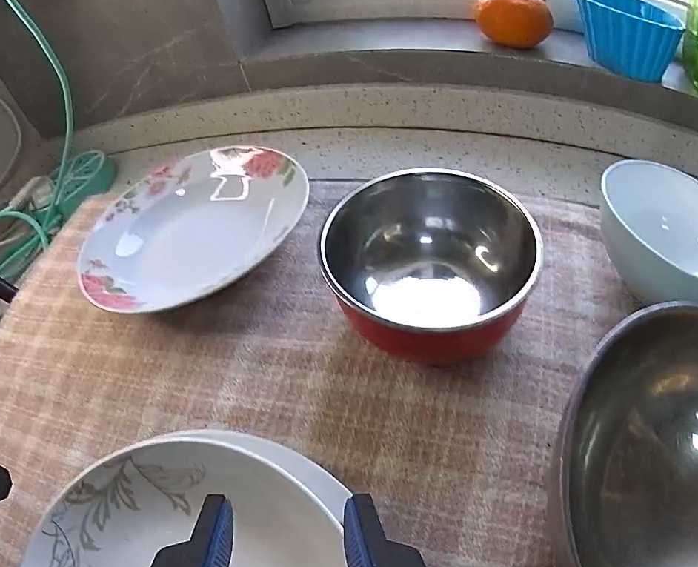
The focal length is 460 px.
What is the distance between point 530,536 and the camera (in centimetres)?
17.5

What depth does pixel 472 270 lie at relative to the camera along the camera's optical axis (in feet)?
0.835

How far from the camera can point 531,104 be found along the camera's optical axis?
1.293 feet

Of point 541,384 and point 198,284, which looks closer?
point 541,384

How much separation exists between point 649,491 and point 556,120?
361 millimetres

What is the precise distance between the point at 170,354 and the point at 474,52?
37.5 cm

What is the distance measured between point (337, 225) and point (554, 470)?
0.160m

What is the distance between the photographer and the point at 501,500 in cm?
18.8

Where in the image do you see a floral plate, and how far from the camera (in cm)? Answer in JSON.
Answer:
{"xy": [321, 474], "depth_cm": 18.2}

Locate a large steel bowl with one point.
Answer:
(692, 504)

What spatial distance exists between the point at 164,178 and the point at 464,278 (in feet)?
0.854

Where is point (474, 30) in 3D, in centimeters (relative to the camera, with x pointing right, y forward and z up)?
(13.9, 42.3, 27.6)

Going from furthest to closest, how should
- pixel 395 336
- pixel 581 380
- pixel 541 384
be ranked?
pixel 541 384
pixel 395 336
pixel 581 380

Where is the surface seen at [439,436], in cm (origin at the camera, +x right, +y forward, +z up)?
(4.6, 21.3, -7.3)

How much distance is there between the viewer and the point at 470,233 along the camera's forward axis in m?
0.254

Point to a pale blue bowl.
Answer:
[679,237]

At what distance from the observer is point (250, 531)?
0.183m

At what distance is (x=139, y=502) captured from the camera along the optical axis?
18.5cm

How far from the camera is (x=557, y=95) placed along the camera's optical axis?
390 millimetres

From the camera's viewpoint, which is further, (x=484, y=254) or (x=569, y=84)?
(x=569, y=84)
